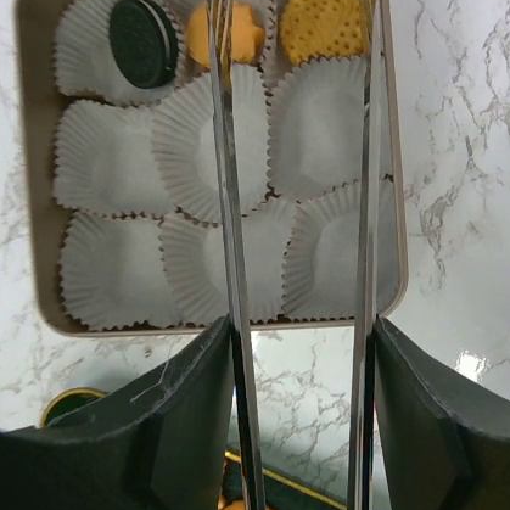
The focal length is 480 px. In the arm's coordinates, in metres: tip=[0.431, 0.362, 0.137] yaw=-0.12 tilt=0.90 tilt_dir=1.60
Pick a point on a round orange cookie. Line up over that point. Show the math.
Round orange cookie: pixel (323, 15)
Where the gripper would land: (342, 305)
Error right in the picture ≈ -0.006 m
Error up in the picture ≈ 0.149 m
Picture right, in the arm's axes = (cos(yaw), sin(yaw)) = (cos(-0.12), sin(-0.12)) = (0.993, -0.120)
Picture up, in the arm's axes = (-sin(yaw), cos(yaw)) = (0.120, 0.993)
Move = error right * picture right + error up * picture up = -0.006 * (0.993, -0.120) + 0.149 * (0.120, 0.993) = (0.012, 0.149) m
Target = tip + move = (0.431, 0.362) + (0.012, 0.149) = (0.443, 0.511) m
Distance to move = sqrt(0.012^2 + 0.149^2) = 0.149 m
Lined up before moving (within 0.02 m)? 0.149 >= 0.02, so no
